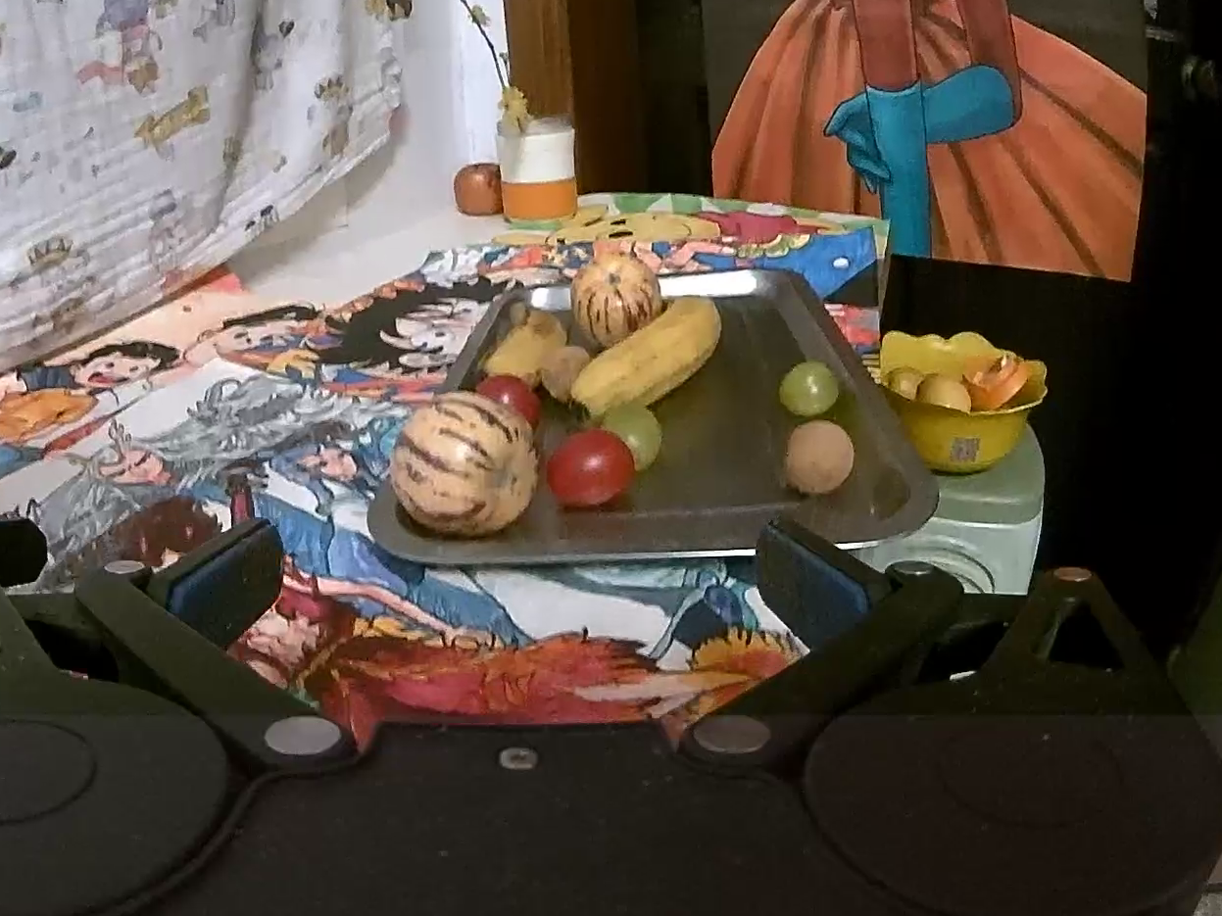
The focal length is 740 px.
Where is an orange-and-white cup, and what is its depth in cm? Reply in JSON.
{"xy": [540, 157], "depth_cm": 72.0}
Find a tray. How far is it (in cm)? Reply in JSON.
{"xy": [714, 484], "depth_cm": 27.1}
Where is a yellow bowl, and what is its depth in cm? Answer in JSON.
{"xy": [949, 440], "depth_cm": 64.6}
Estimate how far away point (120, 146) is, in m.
0.453
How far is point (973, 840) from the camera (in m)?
0.037
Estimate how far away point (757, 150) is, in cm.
90.8
